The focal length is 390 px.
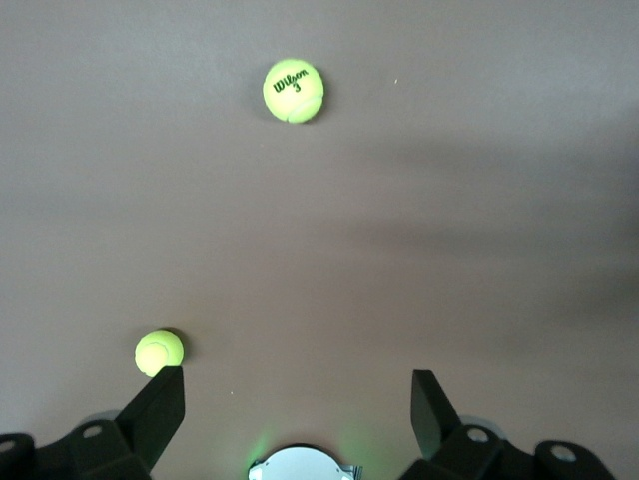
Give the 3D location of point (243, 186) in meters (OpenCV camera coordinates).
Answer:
(-0.106, -0.077, 0.516)

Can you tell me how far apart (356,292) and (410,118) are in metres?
0.249

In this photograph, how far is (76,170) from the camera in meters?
0.514

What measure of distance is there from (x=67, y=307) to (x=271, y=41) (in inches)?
19.24

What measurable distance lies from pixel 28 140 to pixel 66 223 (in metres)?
0.116

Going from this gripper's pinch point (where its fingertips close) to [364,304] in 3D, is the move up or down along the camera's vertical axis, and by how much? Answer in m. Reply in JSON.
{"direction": "down", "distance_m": 0.026}

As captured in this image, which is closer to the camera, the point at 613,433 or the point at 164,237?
the point at 164,237

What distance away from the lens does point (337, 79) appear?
0.468 meters

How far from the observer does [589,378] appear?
608 millimetres

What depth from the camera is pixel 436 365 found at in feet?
1.988

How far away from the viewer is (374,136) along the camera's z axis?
19.29 inches

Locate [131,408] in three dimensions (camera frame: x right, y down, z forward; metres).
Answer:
(-0.060, 0.051, 0.120)

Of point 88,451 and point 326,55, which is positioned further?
point 326,55

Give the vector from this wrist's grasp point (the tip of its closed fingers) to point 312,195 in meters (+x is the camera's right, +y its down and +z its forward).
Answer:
(-0.004, -0.127, 0.354)

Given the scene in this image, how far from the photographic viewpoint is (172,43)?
1.504 feet

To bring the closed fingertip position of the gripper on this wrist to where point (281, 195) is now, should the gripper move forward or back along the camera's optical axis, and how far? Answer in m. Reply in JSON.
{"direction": "forward", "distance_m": 0.355}

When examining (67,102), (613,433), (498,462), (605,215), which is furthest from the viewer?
(613,433)

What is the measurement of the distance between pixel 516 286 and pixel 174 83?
1.762 feet

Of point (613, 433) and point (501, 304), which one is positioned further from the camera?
point (613, 433)

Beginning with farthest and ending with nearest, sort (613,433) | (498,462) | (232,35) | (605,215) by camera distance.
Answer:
(613,433), (605,215), (232,35), (498,462)

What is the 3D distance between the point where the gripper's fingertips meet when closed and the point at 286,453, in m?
0.581

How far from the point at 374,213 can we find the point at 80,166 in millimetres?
399

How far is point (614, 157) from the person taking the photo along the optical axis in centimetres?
49.1

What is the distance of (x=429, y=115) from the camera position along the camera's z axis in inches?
18.88

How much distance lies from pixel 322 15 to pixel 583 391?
675mm

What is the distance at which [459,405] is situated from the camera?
63.2 centimetres

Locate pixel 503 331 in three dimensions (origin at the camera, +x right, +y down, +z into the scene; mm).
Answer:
(274, 132, 582)
